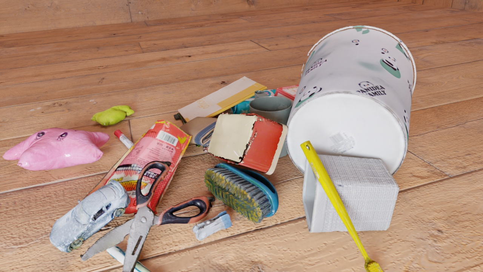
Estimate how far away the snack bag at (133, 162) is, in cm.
61.5
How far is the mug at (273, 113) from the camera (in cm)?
70.9
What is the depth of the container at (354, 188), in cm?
50.4
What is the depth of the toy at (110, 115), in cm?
88.4
